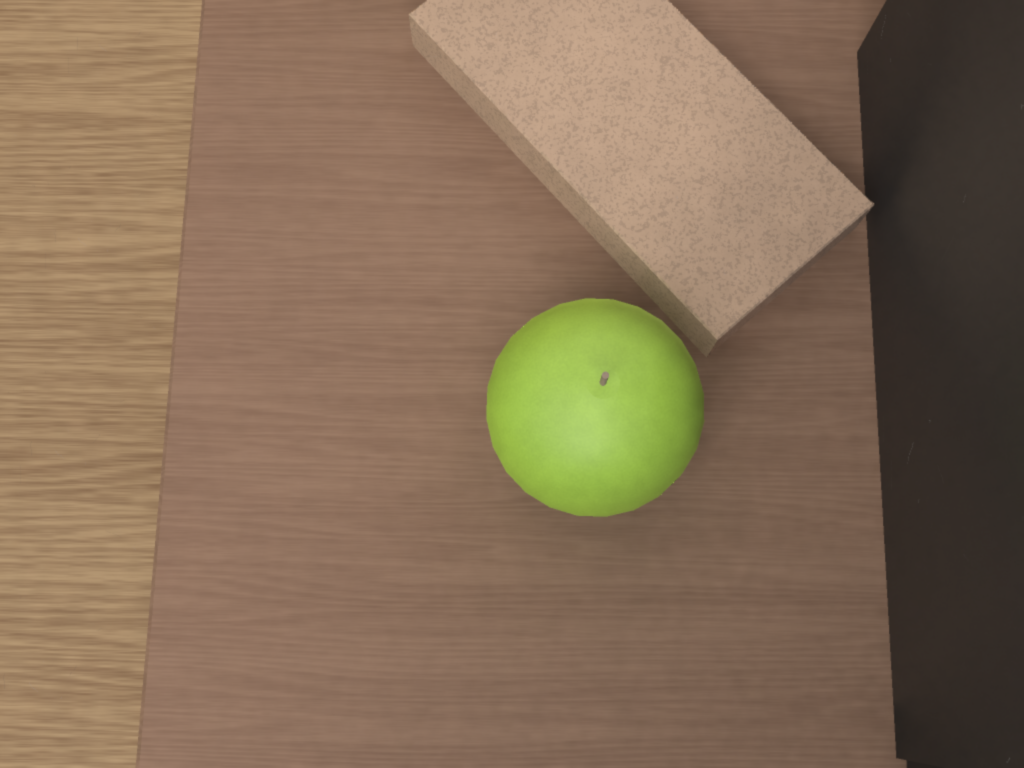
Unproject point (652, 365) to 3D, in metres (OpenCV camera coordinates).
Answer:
(0.050, -0.007, 0.418)

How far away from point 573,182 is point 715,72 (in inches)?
3.14

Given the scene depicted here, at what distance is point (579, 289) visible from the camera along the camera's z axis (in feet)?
1.649

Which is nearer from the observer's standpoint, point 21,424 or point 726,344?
point 726,344

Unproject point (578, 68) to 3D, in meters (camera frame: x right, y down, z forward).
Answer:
(0.028, -0.135, 0.498)

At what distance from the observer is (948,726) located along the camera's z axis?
40.4 centimetres

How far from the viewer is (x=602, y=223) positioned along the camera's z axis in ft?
1.594

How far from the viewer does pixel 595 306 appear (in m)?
0.433

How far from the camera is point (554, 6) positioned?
0.505 meters

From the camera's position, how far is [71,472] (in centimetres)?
109.5

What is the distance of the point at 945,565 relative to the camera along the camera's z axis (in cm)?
41.0

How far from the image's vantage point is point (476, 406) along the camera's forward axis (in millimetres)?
489

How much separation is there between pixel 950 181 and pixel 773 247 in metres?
0.082

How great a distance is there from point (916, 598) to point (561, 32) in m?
0.274

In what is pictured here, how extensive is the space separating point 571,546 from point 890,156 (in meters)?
0.208

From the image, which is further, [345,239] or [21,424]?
[21,424]

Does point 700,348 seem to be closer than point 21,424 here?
Yes

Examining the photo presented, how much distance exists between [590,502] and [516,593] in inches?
2.59

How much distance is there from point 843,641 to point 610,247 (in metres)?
0.188

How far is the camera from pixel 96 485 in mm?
1092

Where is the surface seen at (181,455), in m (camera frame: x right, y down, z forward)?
(-0.137, 0.030, 0.483)
